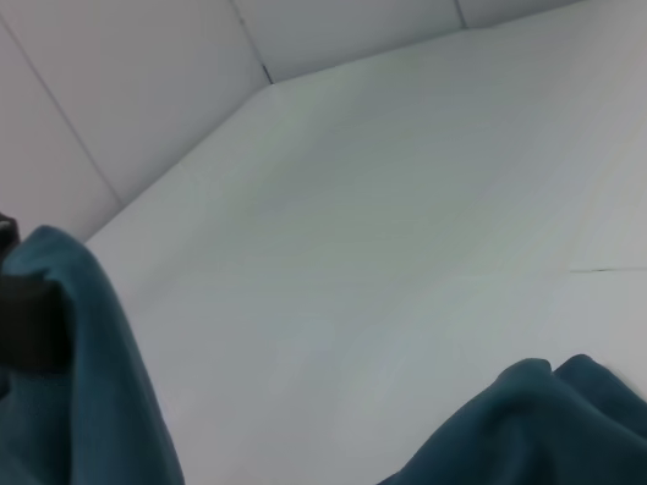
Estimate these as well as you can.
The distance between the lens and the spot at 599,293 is 456 mm.
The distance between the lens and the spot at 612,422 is 342 mm.
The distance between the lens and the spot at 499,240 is 558 mm.
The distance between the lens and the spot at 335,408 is 474 mm.
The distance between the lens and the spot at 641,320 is 421 mm.
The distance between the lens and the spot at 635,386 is 383 mm.
